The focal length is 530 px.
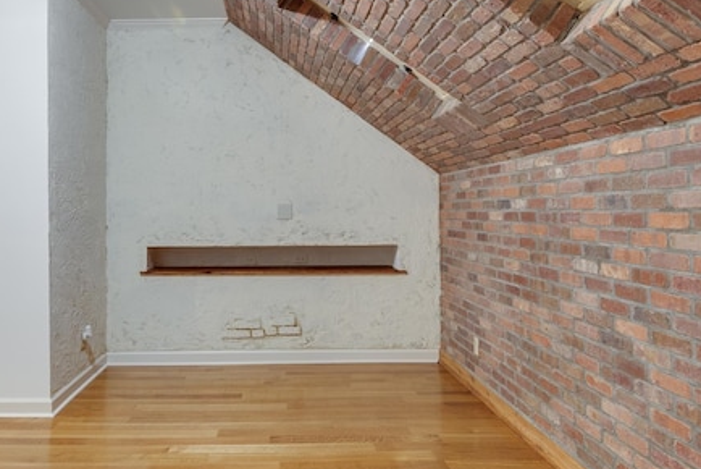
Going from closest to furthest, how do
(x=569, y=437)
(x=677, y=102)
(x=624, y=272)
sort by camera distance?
1. (x=677, y=102)
2. (x=624, y=272)
3. (x=569, y=437)

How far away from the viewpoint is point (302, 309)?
401cm

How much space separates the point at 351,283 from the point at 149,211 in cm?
162

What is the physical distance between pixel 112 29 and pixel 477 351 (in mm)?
3450

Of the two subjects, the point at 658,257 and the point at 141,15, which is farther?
the point at 141,15

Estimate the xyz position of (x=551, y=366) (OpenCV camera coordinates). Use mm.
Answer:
(938, 618, 2617)

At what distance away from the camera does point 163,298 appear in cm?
387

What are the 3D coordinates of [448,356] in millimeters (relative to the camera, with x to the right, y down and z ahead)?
(701, 888, 3979)

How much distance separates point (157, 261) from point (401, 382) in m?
2.06

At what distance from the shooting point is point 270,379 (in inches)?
142

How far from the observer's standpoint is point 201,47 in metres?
3.84

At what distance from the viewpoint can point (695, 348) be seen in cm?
175

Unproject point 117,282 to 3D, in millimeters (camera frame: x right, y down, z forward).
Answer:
(-1749, 357, 3826)

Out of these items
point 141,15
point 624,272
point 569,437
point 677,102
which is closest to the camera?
point 677,102

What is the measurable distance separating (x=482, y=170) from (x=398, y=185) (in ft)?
2.85

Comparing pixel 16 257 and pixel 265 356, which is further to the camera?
pixel 265 356

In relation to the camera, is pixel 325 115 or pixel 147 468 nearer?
pixel 147 468

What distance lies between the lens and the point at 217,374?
12.1 ft

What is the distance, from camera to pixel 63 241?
121 inches

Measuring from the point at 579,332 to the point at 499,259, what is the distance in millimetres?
829

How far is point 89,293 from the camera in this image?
3.49 metres

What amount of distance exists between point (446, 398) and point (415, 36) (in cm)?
216

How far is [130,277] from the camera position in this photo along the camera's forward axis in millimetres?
3836
